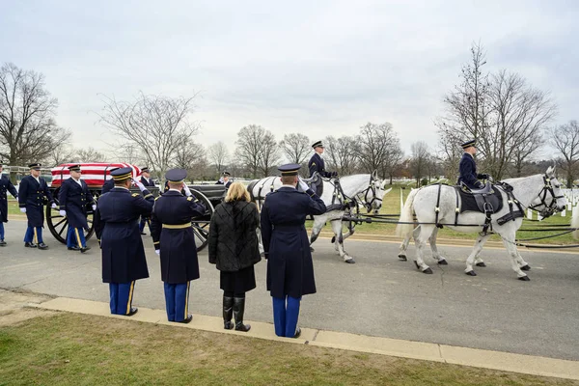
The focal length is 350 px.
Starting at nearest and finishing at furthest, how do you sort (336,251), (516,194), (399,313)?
(399,313)
(516,194)
(336,251)

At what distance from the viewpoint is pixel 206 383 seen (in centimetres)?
283

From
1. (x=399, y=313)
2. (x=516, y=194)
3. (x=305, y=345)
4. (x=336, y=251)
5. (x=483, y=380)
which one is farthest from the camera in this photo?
(x=336, y=251)

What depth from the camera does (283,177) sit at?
3936mm

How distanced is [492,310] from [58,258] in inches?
339

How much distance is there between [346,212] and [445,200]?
2240 millimetres

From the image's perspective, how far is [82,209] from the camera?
8.52 m

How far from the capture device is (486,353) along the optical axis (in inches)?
138

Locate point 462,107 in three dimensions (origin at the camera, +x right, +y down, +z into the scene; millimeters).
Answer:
(8174, -4030, 16641)

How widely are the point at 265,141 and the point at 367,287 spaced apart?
61112mm

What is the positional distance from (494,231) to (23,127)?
150ft

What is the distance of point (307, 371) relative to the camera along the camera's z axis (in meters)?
3.00

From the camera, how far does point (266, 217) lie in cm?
396

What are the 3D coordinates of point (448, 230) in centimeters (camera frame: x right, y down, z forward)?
(528, 124, 1173)

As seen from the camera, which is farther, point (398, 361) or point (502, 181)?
point (502, 181)

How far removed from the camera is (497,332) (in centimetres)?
417

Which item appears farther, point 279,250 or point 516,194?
point 516,194

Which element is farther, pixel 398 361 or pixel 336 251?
pixel 336 251

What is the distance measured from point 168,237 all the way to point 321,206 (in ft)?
6.21

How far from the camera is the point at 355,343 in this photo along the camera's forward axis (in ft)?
12.1

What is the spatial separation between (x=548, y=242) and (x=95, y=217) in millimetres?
10821

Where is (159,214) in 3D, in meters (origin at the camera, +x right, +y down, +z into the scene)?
(-1.56, 0.26, 4.23)

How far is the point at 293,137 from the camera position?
2766 inches
